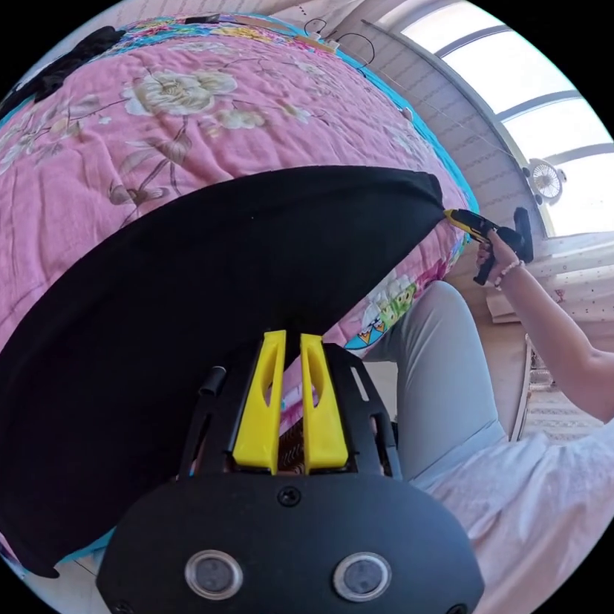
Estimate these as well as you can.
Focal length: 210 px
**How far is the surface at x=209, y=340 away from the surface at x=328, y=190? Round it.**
0.23 meters.

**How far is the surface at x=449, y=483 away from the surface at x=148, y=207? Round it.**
0.51 meters.

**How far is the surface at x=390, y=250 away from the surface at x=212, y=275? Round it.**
0.24 meters.

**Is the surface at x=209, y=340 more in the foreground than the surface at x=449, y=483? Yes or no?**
Yes.

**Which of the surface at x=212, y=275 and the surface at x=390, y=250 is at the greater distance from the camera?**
The surface at x=390, y=250.

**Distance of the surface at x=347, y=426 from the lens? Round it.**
0.07 meters.

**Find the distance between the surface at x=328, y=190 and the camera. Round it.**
0.25 meters.

